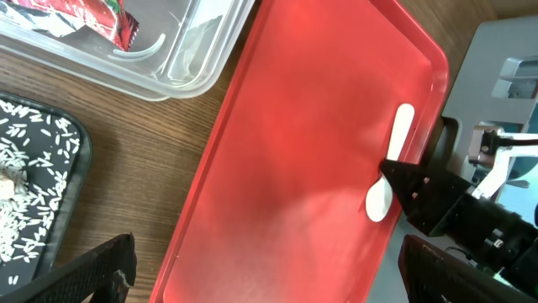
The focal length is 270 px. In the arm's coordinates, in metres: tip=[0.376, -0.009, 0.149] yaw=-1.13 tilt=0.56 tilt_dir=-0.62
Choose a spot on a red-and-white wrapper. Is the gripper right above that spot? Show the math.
Red-and-white wrapper: at (92, 13)
Going straight down, the gripper lands at: (177, 159)
Offset right in the image ≈ -0.051 m
Offset up in the image ≈ 0.101 m
Image right, in the arm's axes = (cos(yaw), sin(yaw)) = (cos(-1.13), sin(-1.13)) = (0.427, -0.904)
Image up, in the arm's axes = (-sin(yaw), cos(yaw)) = (0.904, 0.427)
Move = offset right × image right + offset up × image up = -0.051 × (0.427, -0.904) + 0.101 × (0.904, 0.427) = (0.070, 0.089) m
Target = tip + move = (0.376, -0.009) + (0.070, 0.089) = (0.446, 0.080) m
Distance to move = √(0.070² + 0.089²) = 0.113 m
Lined up (within 0.02 m)? 0.113 ≥ 0.02, so no
